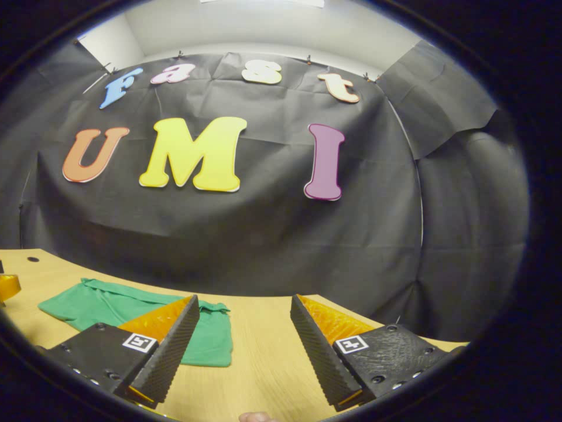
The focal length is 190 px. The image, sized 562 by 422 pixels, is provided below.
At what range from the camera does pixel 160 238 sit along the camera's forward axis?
18.35 inches

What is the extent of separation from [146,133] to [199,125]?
215 millimetres

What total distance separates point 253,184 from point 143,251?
0.42 meters

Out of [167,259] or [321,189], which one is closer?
[167,259]

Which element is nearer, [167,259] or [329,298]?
[167,259]

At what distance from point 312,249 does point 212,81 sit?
0.88 metres

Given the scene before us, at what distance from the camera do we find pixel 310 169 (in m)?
0.60

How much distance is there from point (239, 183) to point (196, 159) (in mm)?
171

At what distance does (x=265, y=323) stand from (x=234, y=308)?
10.3 centimetres

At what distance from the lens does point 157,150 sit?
1.671ft

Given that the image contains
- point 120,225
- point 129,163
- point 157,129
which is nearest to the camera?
point 120,225

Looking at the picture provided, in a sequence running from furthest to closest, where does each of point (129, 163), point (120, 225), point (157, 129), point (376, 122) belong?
1. point (376, 122)
2. point (157, 129)
3. point (129, 163)
4. point (120, 225)

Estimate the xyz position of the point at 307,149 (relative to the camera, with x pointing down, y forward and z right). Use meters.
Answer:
(-0.236, 0.607, 0.095)

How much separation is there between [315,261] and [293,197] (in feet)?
0.80

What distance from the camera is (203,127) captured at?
1.830 feet

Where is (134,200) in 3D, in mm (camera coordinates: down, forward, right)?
(-44, 458, -456)

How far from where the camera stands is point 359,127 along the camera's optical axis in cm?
68.4

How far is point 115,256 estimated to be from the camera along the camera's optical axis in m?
0.41

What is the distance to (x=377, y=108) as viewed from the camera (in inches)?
29.14

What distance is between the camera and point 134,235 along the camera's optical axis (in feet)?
1.44

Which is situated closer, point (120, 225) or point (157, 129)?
point (120, 225)

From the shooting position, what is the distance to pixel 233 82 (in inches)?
24.42

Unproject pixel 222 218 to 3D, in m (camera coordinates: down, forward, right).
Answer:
(0.024, 0.526, -0.169)
